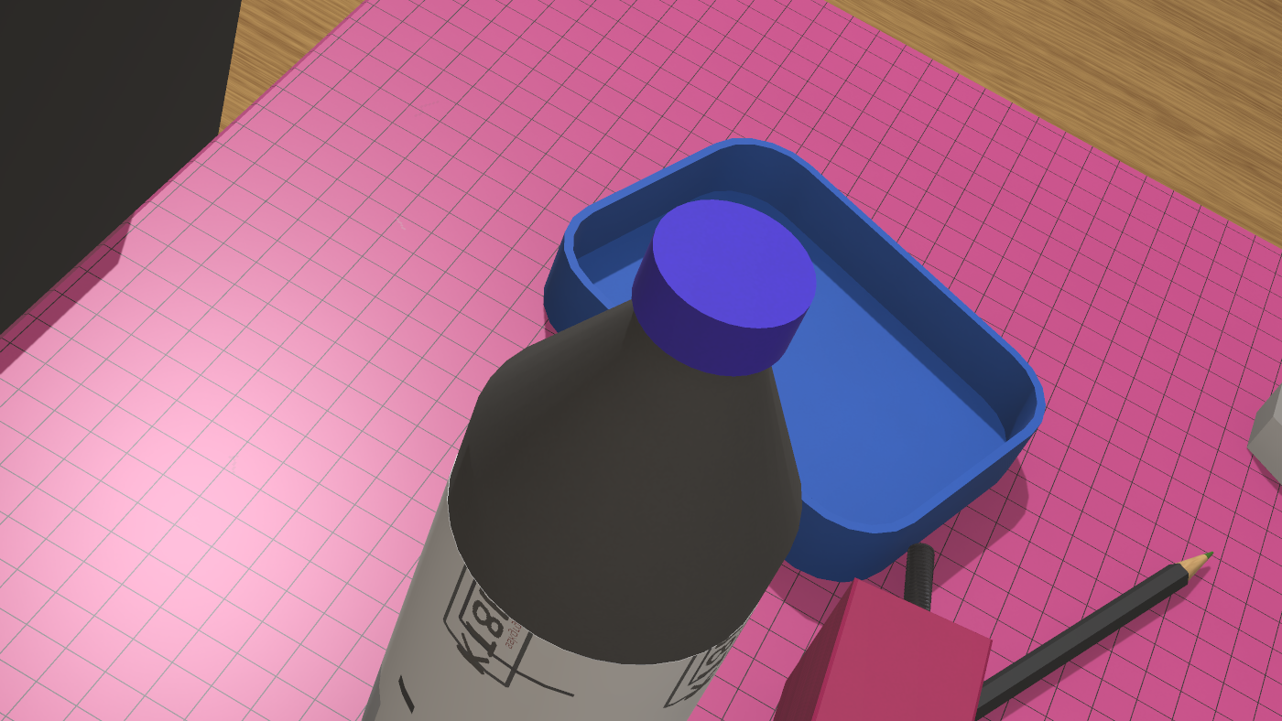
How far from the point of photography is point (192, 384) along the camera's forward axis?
0.526 m

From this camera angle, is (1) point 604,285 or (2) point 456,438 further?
(1) point 604,285

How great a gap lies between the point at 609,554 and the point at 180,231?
0.847ft

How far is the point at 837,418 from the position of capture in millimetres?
584

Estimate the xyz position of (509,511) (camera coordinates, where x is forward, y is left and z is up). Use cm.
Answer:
(35.4, 2.4, -2.8)

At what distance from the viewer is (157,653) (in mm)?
470

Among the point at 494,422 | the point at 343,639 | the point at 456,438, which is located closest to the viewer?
the point at 494,422

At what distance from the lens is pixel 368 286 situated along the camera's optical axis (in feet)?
1.861

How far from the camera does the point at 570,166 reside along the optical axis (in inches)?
24.67

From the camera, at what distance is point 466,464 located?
1.203 ft

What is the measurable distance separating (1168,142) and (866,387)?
1.491 m

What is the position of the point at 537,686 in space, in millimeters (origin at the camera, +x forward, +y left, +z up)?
(376, 20, -64)

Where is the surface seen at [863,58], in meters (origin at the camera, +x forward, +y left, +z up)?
(0.711, -0.083, 0.112)

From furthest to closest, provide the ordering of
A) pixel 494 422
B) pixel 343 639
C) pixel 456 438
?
1. pixel 456 438
2. pixel 343 639
3. pixel 494 422

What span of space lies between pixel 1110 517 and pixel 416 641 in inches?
10.77

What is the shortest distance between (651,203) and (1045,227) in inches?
6.18

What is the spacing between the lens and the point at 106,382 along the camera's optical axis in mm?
518

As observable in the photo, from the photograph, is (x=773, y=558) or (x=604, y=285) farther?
(x=604, y=285)

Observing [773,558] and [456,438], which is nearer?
[773,558]

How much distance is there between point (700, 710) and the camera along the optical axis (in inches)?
19.89

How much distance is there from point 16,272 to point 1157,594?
488 mm

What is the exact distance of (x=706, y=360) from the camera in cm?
32.9

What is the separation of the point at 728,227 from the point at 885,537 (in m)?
0.215
